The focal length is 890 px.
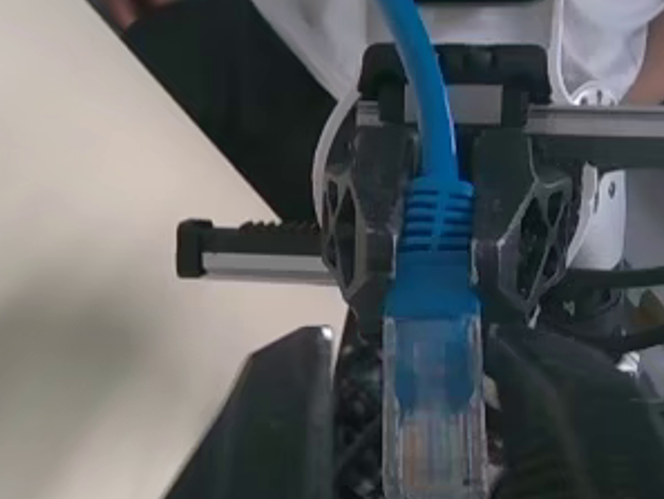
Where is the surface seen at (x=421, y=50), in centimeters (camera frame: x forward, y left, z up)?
(11.6, -1.2, 2.6)

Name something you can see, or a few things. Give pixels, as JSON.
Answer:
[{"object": "clear plug", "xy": [432, 403]}]

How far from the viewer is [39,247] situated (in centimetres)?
35.0

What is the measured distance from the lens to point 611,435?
0.07 meters

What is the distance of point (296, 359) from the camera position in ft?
0.28

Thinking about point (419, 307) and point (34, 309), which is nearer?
point (419, 307)

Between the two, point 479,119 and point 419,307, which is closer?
point 419,307

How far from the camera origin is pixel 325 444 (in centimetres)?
7.2

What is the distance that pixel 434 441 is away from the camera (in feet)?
0.31

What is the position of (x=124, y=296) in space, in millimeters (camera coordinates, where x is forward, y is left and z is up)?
(379, 89, -20)

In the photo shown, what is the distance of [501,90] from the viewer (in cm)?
19.3

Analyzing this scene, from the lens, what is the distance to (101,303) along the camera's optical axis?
1.183 ft

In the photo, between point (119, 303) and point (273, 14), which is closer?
point (119, 303)

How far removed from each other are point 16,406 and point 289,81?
2.001 feet

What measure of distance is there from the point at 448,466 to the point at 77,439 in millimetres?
221

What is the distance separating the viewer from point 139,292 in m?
0.39

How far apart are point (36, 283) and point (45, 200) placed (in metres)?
0.06
